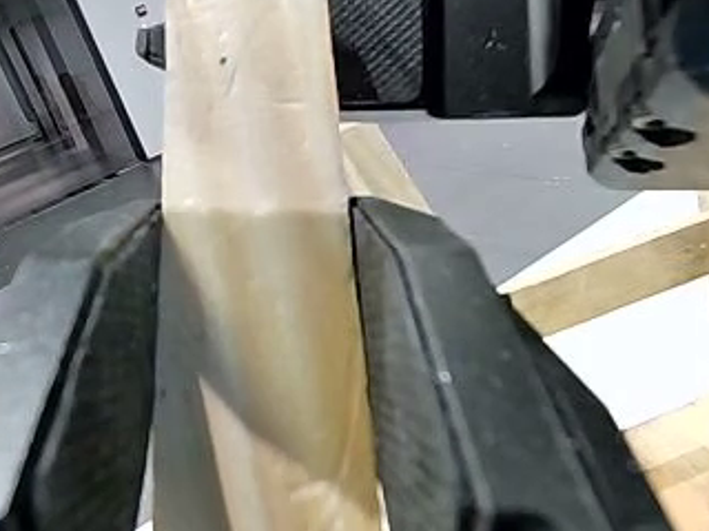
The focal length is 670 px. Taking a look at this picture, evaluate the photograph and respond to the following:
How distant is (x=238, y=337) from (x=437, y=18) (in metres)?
0.081

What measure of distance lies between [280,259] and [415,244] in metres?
0.022

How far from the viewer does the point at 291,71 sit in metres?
0.103

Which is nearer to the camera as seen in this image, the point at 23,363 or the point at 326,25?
the point at 23,363

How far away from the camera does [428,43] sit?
0.456ft

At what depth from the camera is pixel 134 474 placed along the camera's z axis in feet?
0.269

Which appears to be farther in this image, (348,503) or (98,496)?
(348,503)

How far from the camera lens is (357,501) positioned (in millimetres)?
97

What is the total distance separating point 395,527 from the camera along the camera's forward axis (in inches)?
3.25

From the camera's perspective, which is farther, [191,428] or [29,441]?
[191,428]

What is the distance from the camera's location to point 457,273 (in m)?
0.080

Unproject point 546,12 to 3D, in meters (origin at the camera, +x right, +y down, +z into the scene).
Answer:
(0.037, -0.050, 0.131)

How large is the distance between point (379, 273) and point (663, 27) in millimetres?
42

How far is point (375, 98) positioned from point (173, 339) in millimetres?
75

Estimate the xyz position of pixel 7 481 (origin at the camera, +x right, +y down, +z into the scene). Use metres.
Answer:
(-0.030, 0.018, 0.057)

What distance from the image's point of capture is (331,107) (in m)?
0.106

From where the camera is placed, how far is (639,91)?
8.0 centimetres

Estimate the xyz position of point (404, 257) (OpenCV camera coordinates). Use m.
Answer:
(0.006, -0.001, 0.082)

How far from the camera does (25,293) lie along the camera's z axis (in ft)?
0.233

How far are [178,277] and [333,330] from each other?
24 mm
